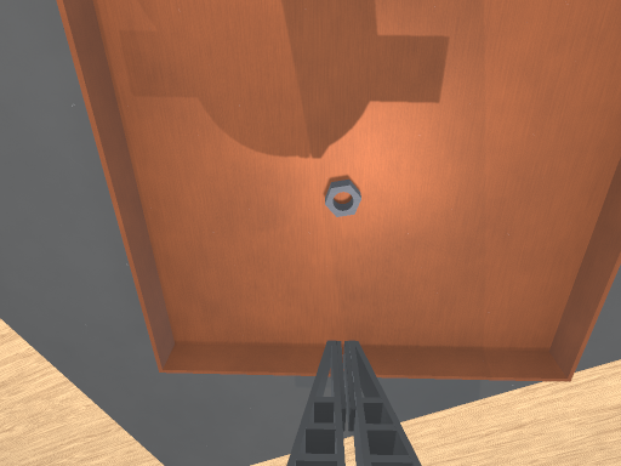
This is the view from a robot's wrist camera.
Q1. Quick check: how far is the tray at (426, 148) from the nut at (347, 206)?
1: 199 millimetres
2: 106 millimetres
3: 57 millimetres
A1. 3

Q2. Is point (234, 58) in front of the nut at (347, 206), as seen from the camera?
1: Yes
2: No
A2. 1

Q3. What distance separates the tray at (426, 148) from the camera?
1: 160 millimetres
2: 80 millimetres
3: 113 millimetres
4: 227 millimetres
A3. 4

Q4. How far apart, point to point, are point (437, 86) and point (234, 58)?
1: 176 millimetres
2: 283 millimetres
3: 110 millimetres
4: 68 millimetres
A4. 3

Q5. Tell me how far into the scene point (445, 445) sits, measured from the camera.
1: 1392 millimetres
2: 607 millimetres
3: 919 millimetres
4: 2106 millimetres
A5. 1

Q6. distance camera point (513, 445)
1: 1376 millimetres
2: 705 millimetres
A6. 1

